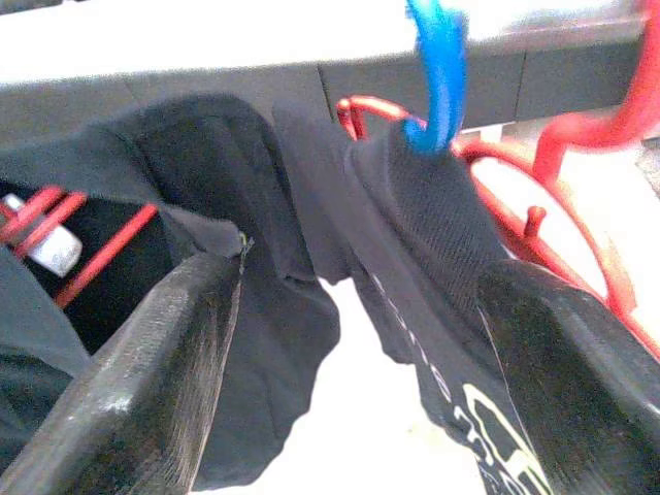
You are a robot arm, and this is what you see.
camera-to-spot at pixel (529,315) distance	3.1 inches
distance from camera to the blue hook seen at (439,72)	2.7 inches
sensor-to-spot at pixel (135,343) distance	2.4 inches
the spot at pixel (419,149)/the spot at pixel (393,457) closer to camera	The spot at pixel (419,149)
